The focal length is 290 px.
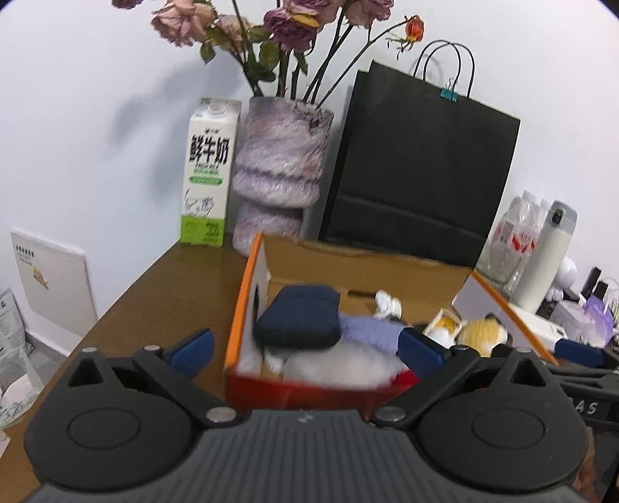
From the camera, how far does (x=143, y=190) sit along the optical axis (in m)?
0.52

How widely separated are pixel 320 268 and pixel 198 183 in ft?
0.73

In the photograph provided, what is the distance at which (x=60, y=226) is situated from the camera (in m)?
0.57

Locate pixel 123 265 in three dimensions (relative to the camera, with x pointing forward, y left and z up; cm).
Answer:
(59.9, 44.2, -1.5)

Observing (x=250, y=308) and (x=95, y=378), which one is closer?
(x=95, y=378)

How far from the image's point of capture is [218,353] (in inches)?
10.19

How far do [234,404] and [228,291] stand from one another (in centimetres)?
20.1

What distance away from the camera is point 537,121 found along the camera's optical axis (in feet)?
1.32

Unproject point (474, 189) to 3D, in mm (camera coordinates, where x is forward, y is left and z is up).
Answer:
(374, -252, 104)

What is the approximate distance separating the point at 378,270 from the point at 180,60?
0.51 m

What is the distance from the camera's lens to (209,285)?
35.8 cm

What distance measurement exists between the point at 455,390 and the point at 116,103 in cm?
68.0

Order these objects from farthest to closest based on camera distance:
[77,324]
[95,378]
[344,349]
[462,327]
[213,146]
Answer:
[77,324] > [213,146] > [462,327] > [344,349] > [95,378]

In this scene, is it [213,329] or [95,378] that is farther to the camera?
[213,329]

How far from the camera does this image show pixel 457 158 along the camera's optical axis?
0.36m

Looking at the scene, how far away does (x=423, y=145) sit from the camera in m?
0.36

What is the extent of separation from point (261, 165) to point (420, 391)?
1.148ft

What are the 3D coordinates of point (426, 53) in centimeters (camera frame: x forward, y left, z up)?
(38.2, -21.1, 36.2)

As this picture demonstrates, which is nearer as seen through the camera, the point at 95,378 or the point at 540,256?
the point at 95,378

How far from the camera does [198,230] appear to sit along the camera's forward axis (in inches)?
17.29

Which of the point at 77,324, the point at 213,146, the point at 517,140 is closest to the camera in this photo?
the point at 213,146

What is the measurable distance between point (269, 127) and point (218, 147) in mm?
90

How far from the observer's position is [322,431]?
2.13 inches
